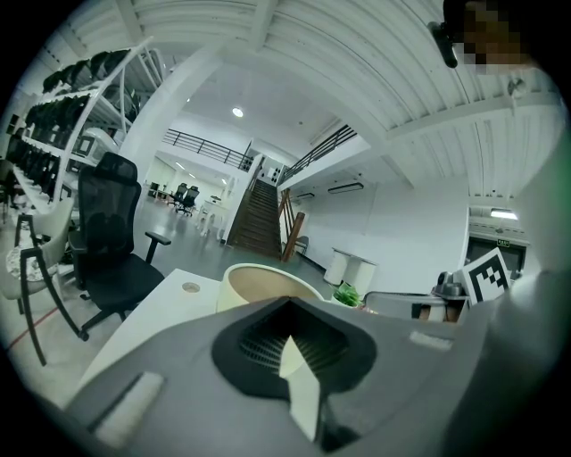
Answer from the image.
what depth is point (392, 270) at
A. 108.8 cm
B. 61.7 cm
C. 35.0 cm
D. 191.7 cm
D.
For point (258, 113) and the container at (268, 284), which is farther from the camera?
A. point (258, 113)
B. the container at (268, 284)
A.
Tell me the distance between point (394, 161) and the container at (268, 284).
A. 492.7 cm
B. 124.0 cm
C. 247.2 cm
C.
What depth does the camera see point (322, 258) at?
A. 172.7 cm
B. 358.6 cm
B.
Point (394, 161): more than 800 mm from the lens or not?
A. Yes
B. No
A.
